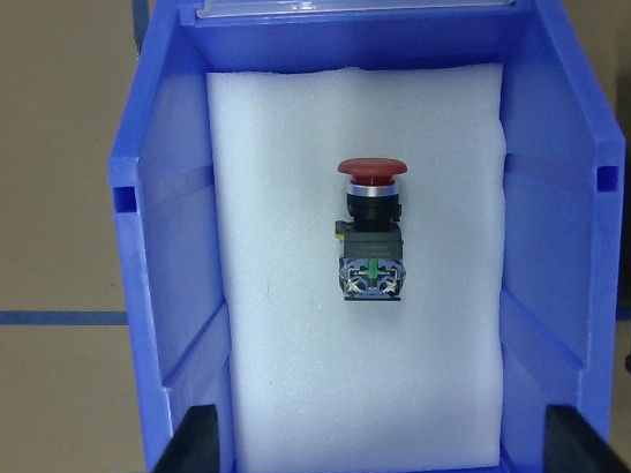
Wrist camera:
How far across, left or right, is the blue bin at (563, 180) from the jaws? Measure in mm.
Estimate: 84 mm to the right.
By how much should the gripper move forward to bring its tips level with the blue bin? Measure in mm.
Roughly 87 mm ahead of the tips.
Estimate the vertical offset, in the tool frame, from the end-effector axis to the blue bin. Measure in mm.
Roughly 67 mm up.
